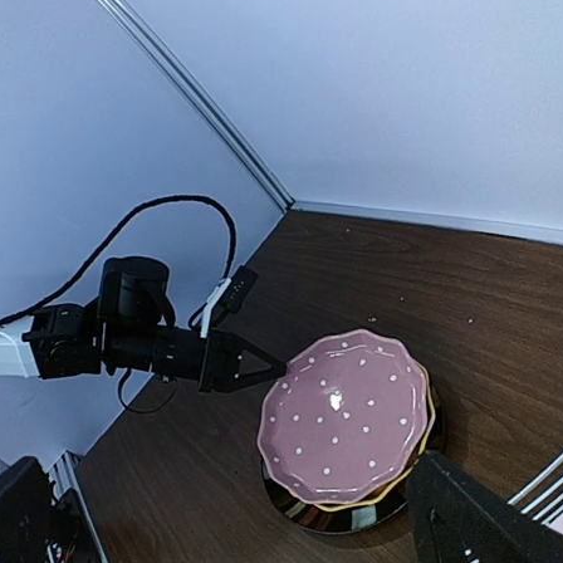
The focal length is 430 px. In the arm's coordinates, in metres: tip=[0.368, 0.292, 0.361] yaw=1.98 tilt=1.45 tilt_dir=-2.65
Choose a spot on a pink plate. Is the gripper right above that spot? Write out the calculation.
Pink plate: pixel (344, 417)
Where the gripper would land: below the image
Error right in the image: about -0.063 m
Error up in the image: about 0.216 m
Image right, in the arm's axes = (cos(yaw), sin(yaw)) = (cos(1.98), sin(1.98)) = (-0.398, 0.917)
Image up, in the arm's axes = (-sin(yaw), cos(yaw)) = (-0.917, -0.398)
Move = error right * image right + error up * image up = -0.063 * (-0.398, 0.917) + 0.216 * (-0.917, -0.398) = (-0.173, -0.144) m
Target = tip + move = (0.368, 0.292) + (-0.173, -0.144) = (0.195, 0.148) m
Length of the move = sqrt((-0.173)^2 + (-0.144)^2) = 0.225 m
Lined up (within 0.02 m)? 0.225 >= 0.02, so no
